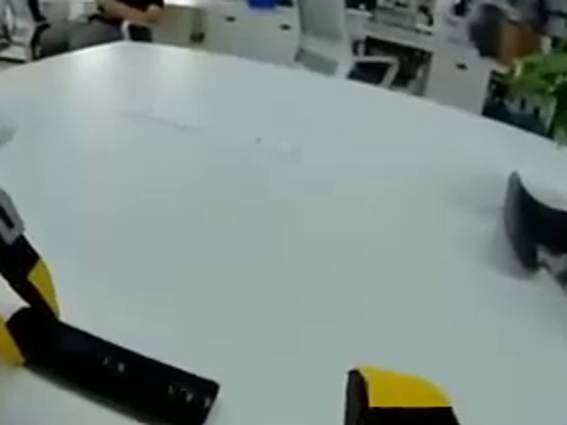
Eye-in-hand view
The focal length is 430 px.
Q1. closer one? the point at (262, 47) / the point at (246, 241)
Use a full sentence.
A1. In the depth comparison of the point at (262, 47) and the point at (246, 241), the closer one is the point at (246, 241).

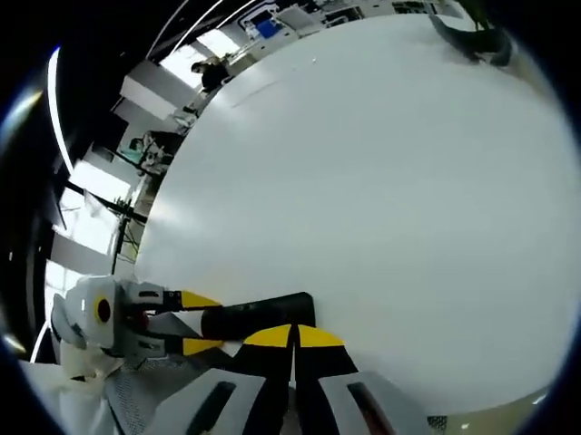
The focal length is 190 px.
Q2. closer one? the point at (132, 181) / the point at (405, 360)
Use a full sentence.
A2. In the depth comparison of the point at (132, 181) and the point at (405, 360), the closer one is the point at (405, 360).

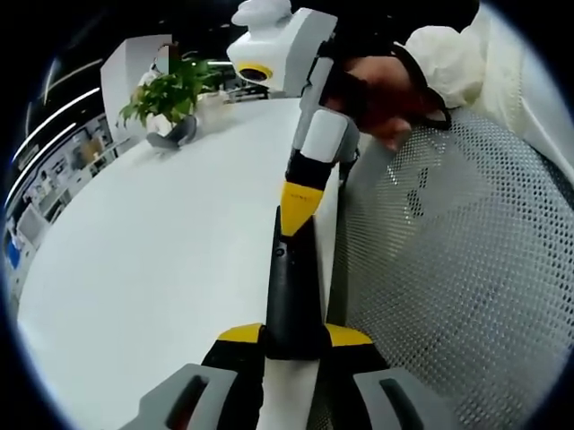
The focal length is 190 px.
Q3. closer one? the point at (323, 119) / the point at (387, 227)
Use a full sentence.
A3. In the depth comparison of the point at (323, 119) and the point at (387, 227), the closer one is the point at (323, 119).

